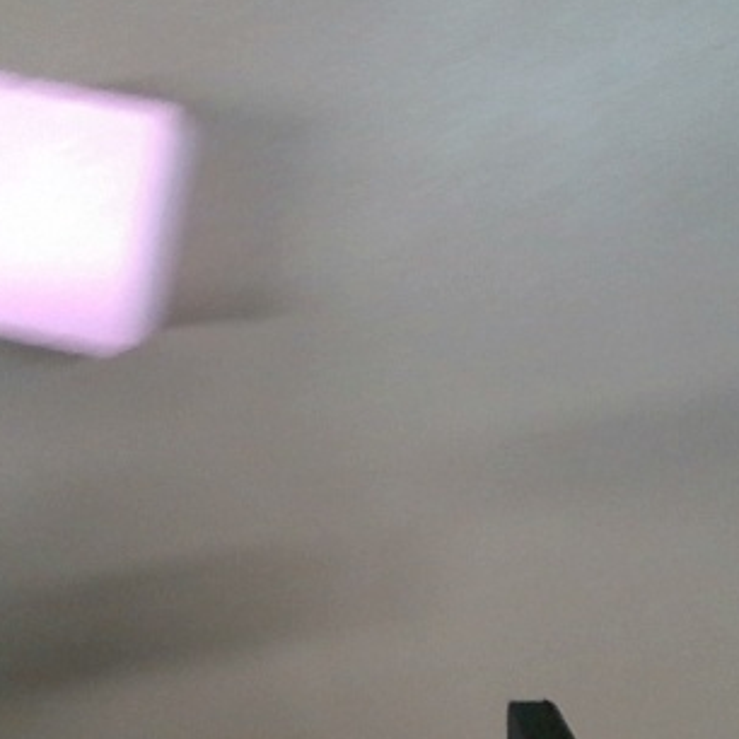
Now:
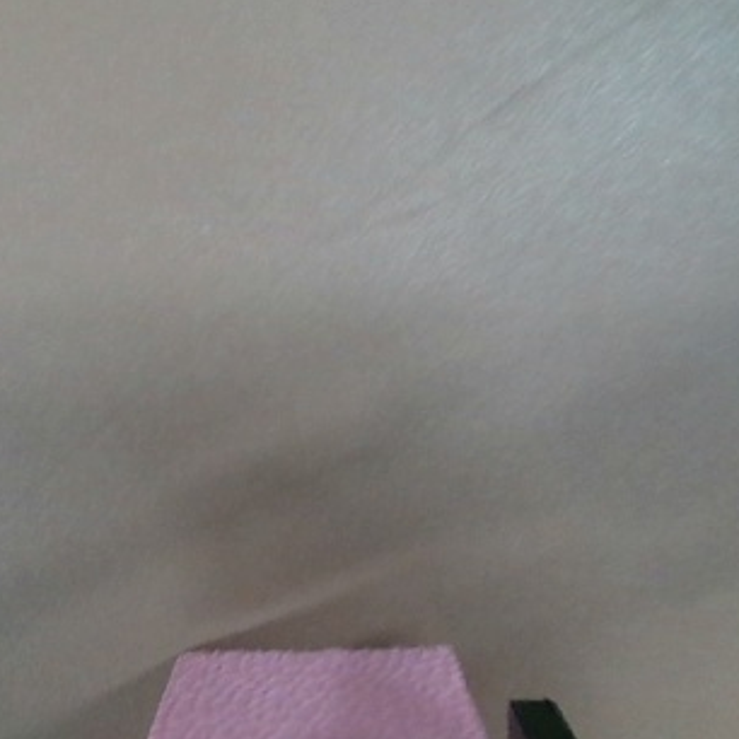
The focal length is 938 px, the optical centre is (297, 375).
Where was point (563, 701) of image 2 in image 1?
[276, 186]
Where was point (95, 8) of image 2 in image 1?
out of view
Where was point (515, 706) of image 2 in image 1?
on the gripper
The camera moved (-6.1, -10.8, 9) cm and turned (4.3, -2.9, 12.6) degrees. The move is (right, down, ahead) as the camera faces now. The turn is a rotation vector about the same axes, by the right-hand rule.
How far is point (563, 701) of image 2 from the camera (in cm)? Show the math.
Same point in image 1: (276, 186)
Lens distortion: small
Corrected for the turn = (276, 186) rotated by (-4.3, 2.9, -12.6) degrees = (291, 262)
Disparity in y = 262 - 701 = -439 px
Pixels from centre = 262 - 375 = -113 px
Depth = (focal length × move down - pixels from centre × move ahead) / disparity = (938 × (-10.8) - (-113) × 9) / (-439) = (-10130.4 - (-1017)) / (-439) = -9113.4 / (-439) = 20.8 cm
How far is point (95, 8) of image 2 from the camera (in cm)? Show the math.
Same point in image 1: out of view, so can't triangulate
Depth ≈ 19.4 cm
